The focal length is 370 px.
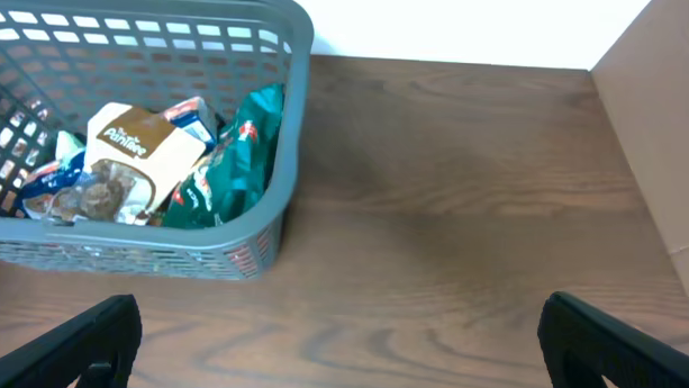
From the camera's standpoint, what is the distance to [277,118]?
1.478 feet

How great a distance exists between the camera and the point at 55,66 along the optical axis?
47.5 centimetres

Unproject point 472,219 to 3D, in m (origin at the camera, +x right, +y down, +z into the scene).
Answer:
(0.205, 0.041, 0.584)

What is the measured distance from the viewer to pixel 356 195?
594mm

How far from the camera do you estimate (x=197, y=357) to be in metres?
0.465

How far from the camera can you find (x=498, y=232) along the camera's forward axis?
576 millimetres

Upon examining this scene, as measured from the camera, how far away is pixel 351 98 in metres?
0.695

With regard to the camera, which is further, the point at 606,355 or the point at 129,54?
the point at 129,54

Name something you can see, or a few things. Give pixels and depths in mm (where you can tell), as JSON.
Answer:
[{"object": "white wall", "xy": [460, 26], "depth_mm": 684}, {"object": "basket", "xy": [157, 255]}]

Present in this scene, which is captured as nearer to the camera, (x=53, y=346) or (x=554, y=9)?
(x=53, y=346)

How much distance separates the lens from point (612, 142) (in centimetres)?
67.6

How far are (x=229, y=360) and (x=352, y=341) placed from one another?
0.159 metres

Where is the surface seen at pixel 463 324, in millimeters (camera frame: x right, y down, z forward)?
(165, 181, 505)

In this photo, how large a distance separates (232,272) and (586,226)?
55.1cm

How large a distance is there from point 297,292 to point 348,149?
0.262 metres

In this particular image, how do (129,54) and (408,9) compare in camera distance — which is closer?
(129,54)

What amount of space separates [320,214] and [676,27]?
62.2cm

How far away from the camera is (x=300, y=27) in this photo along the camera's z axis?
374 millimetres
